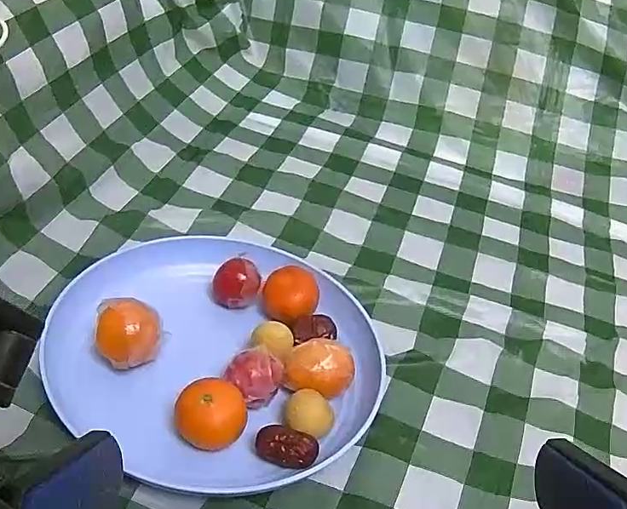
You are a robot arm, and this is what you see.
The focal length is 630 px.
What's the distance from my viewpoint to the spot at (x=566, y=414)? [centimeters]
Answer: The spot at (x=566, y=414) sits about 37.7 cm away.
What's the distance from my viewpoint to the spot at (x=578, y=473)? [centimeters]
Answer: The spot at (x=578, y=473) sits about 10.8 cm away.
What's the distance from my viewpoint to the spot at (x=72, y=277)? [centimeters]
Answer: The spot at (x=72, y=277) sits about 41.0 cm away.
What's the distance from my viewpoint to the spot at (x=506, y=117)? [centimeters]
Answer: The spot at (x=506, y=117) sits about 62.7 cm away.
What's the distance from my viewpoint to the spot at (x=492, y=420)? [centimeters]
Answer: The spot at (x=492, y=420) sits about 36.8 cm away.
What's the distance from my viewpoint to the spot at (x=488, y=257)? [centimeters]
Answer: The spot at (x=488, y=257) sits about 50.1 cm away.
